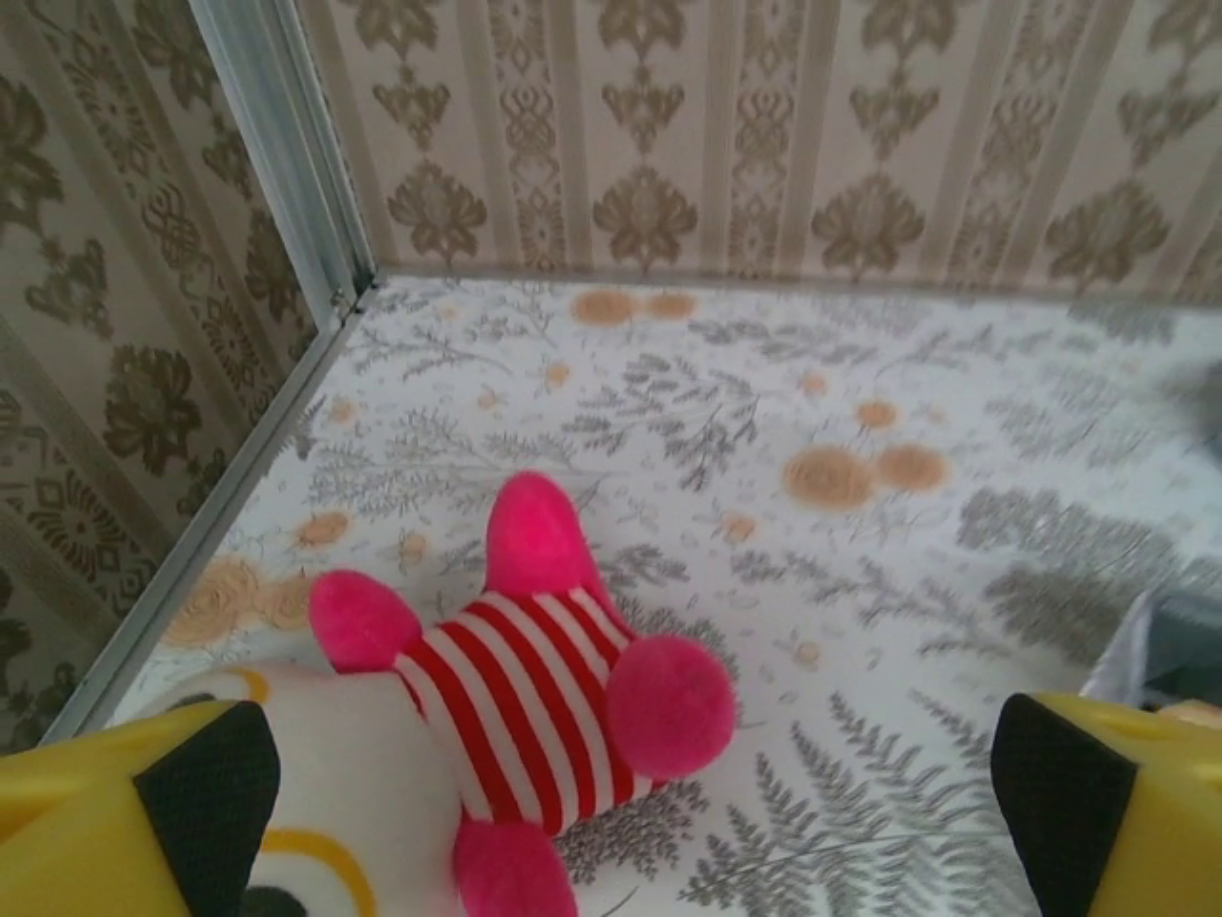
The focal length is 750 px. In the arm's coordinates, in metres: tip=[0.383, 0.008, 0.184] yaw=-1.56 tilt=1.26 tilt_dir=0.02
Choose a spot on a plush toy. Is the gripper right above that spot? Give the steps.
Plush toy: at (461, 740)
Where the gripper would land: below the picture
Error right in the picture ≈ -0.048 m
Error up in the picture ≈ 0.050 m
Picture right, in the arm's axes = (cos(yaw), sin(yaw)) = (cos(-1.56), sin(-1.56)) = (0.011, -1.000)
Picture up, in the arm's axes = (-sin(yaw), cos(yaw)) = (1.000, 0.011)
Move = error right × picture right + error up × picture up = -0.048 × (0.011, -1.000) + 0.050 × (1.000, 0.011) = (0.049, 0.049) m
Goal = tip + move = (0.383, 0.008) + (0.049, 0.049) = (0.432, 0.057) m
Distance to move = √(0.049² + 0.049²) = 0.069 m
Lined up (within 0.02 m)? 0.069 ≥ 0.02, so no
